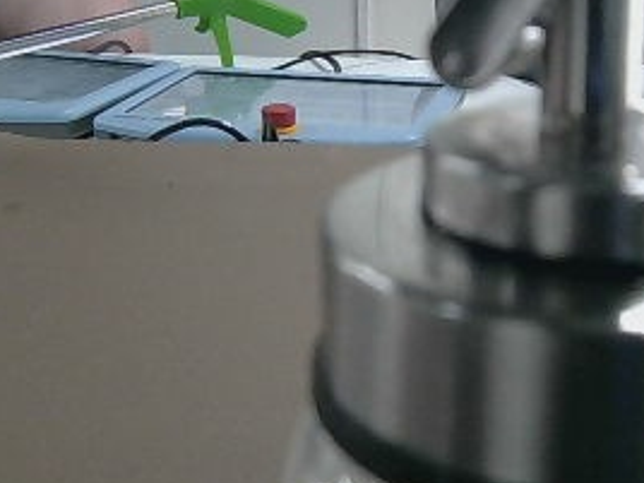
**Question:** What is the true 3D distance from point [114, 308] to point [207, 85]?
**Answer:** 670 mm.

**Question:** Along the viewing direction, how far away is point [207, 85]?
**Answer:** 1118 mm.

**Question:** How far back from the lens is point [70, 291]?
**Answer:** 491 mm.

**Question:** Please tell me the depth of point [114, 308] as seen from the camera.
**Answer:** 474 mm.

